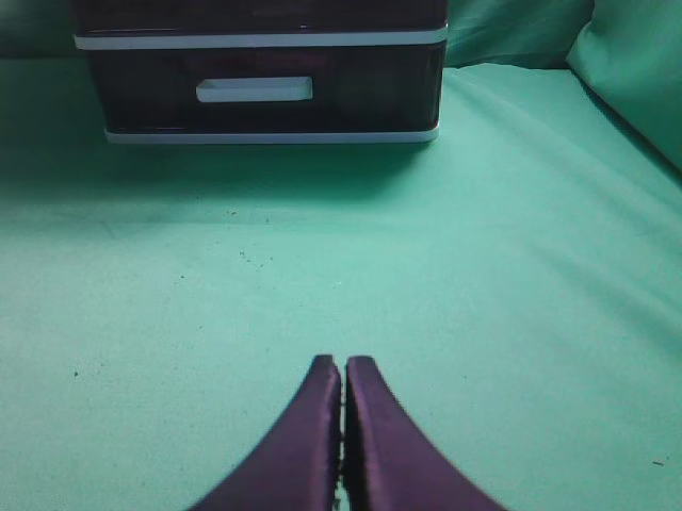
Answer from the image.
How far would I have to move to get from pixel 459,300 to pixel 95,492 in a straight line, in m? About 0.212 m, straight-line.
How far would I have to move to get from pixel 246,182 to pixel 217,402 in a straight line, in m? About 0.224 m, straight-line.
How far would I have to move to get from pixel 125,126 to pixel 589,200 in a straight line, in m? About 0.426 m, straight-line.
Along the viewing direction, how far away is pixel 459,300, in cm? Around 31.6 cm.
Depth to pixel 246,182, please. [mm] About 447 mm from the camera.
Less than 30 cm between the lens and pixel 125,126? no
